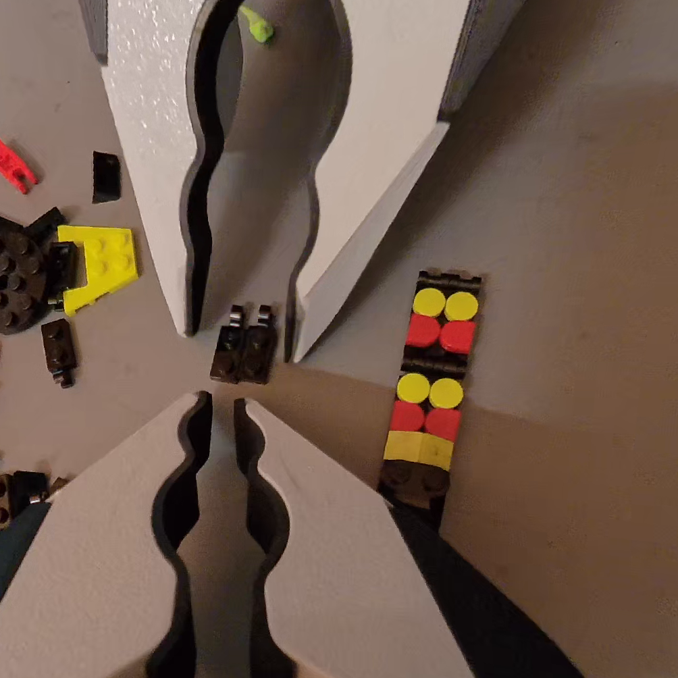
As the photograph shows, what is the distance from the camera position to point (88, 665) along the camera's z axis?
5.6 cm

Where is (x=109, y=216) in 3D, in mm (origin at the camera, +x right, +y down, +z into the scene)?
(-76, -38, 180)

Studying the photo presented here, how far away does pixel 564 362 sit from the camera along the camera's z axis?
16.1 centimetres

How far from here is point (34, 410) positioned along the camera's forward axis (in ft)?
0.494

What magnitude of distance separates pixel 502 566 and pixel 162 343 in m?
0.112

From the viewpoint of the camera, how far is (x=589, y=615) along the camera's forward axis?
133 millimetres

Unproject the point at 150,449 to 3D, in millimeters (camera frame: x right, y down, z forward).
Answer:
(-38, 23, 103)

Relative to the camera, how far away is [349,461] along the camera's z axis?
0.483 ft

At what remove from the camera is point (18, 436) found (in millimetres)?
147

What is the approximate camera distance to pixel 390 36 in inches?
4.76

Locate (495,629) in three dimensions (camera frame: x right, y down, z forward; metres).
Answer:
(0.021, 0.040, 0.073)

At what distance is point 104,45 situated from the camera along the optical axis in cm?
12.3

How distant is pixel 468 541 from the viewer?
13.9 cm
